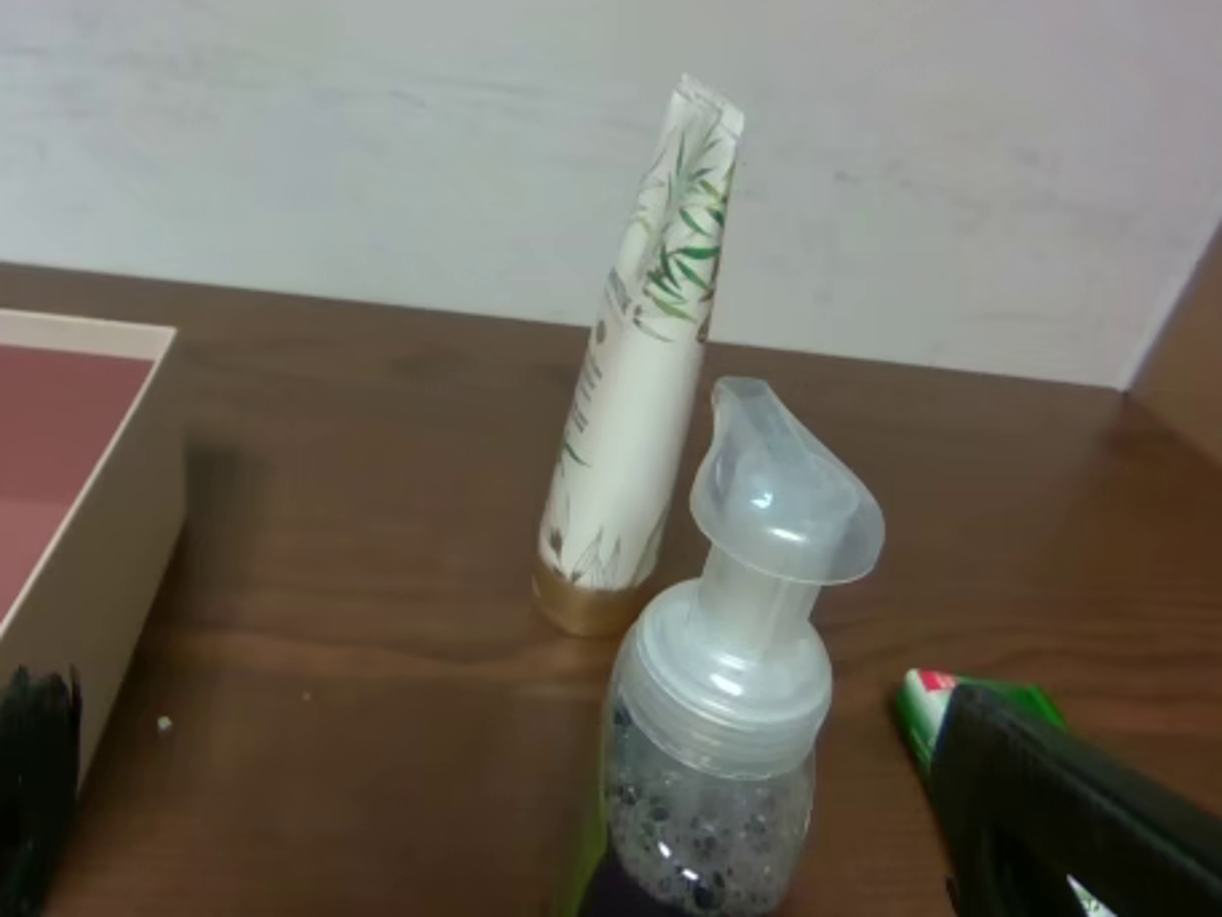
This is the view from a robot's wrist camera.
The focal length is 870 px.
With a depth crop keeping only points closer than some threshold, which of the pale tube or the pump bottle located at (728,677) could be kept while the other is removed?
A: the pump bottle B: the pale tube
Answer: A
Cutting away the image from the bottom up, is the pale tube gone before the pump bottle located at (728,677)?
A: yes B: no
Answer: B
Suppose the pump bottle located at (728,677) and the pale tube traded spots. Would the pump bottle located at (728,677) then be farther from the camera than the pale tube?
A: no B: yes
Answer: B
